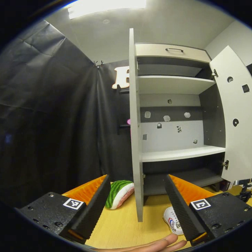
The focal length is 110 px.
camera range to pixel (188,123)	67.2 cm
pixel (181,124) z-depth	67.9 cm
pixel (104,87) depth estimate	103.7 cm
